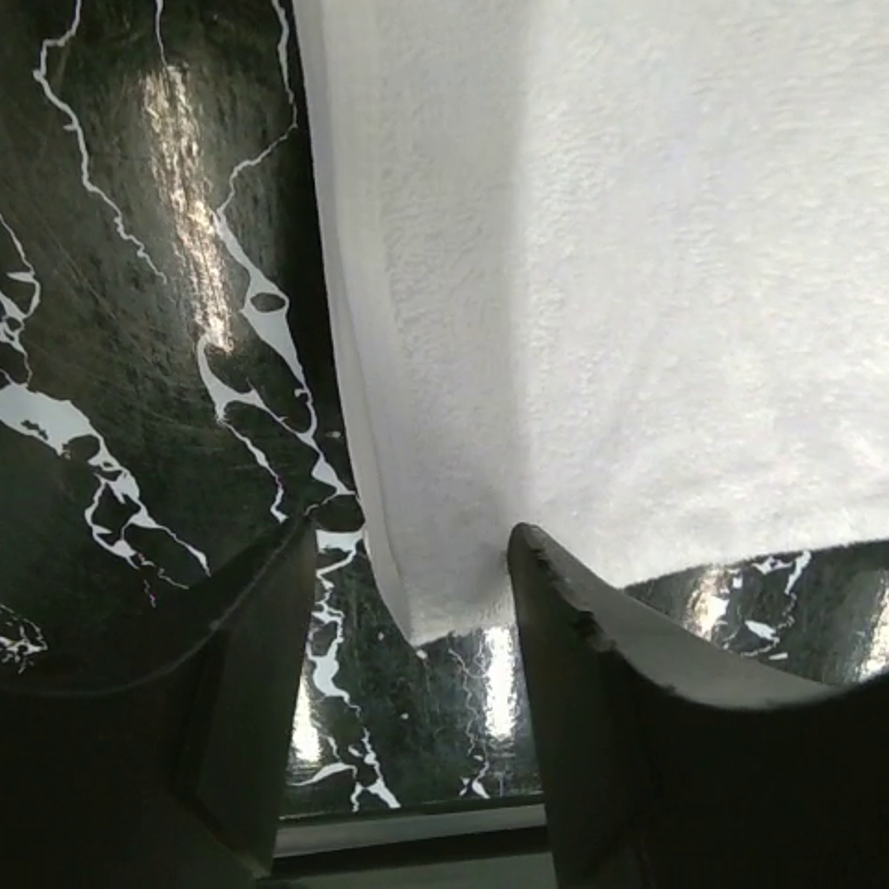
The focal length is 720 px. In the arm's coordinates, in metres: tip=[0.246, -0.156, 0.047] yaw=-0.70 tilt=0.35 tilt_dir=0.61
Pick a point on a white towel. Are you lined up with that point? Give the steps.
White towel: pixel (667, 258)
Where the gripper would land: (402, 468)
Offset right in the image ≈ 0.056 m
Offset up in the image ≈ 0.052 m
Image right, in the arm's axes = (cos(yaw), sin(yaw)) = (cos(-0.70), sin(-0.70)) = (0.765, -0.644)
Image up, in the arm's axes = (-sin(yaw), cos(yaw)) = (0.644, 0.765)
Move = offset right × image right + offset up × image up = 0.056 × (0.765, -0.644) + 0.052 × (0.644, 0.765) = (0.076, 0.004) m
New position = tip + move = (0.246, -0.156) + (0.076, 0.004) = (0.322, -0.152) m
Distance to move = √(0.076² + 0.004²) = 0.076 m
Lined up (within 0.02 m)? 0.076 ≥ 0.02, so no
